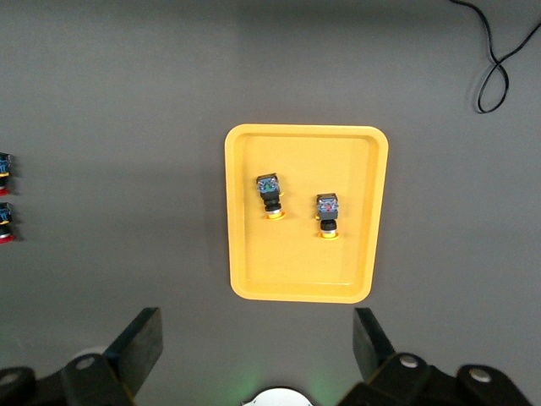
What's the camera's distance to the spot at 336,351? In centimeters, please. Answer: approx. 69.9 centimeters
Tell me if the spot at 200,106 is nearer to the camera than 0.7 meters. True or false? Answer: true
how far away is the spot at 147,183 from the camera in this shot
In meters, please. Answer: approx. 0.603 meters
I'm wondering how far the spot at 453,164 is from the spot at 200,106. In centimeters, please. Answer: approx. 44.1 centimeters
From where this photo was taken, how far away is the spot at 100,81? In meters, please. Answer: approx. 0.549 meters
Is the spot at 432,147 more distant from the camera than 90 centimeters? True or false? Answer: false
